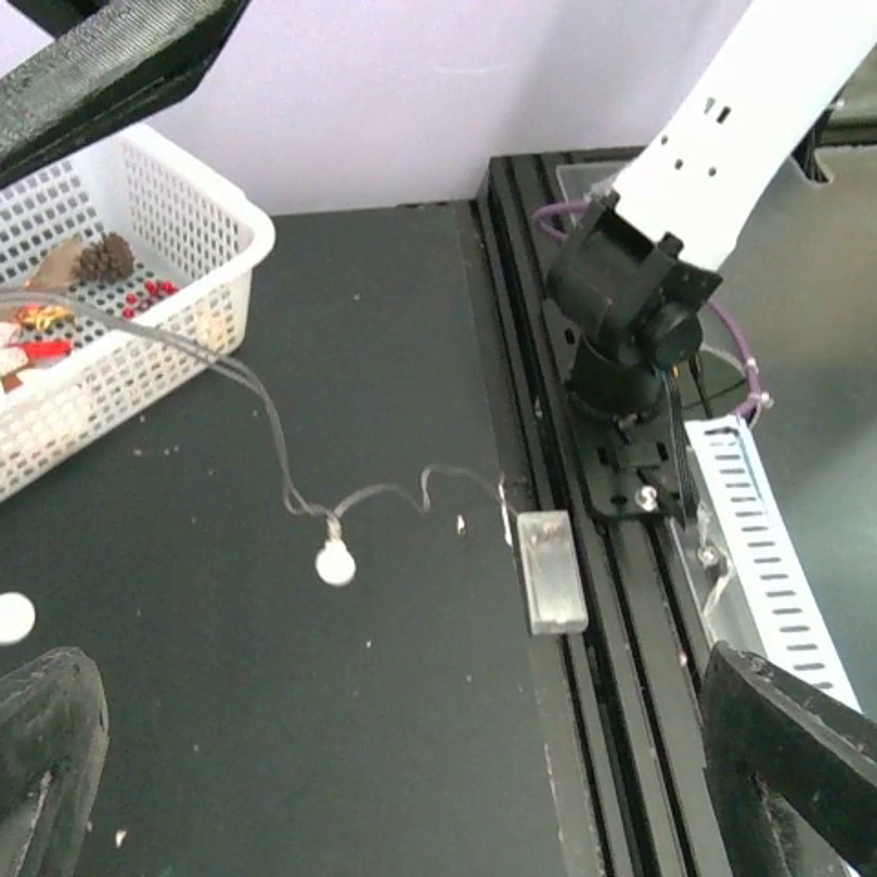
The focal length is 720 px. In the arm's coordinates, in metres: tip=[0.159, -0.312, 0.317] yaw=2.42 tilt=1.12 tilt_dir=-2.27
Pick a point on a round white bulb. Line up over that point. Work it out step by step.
Round white bulb: at (335, 561)
Going straight down, the gripper lands: below the picture
Error right in the picture ≈ -0.060 m
Error up in the picture ≈ 0.188 m
Picture right, in the arm's axes = (cos(yaw), sin(yaw)) = (cos(2.42), sin(2.42)) = (-0.751, 0.661)
Picture up, in the arm's axes = (-sin(yaw), cos(yaw)) = (-0.661, -0.751)
Move = error right · picture right + error up · picture up = -0.060 · (-0.751, 0.661) + 0.188 · (-0.661, -0.751) = (-0.079, -0.181) m
New position = tip + move = (0.159, -0.312) + (-0.079, -0.181) = (0.080, -0.493) m
Distance to move = √((-0.079)² + (-0.181)²) = 0.197 m
Lined up before the move (within 0.02 m)? 0.197 ≥ 0.02, so no
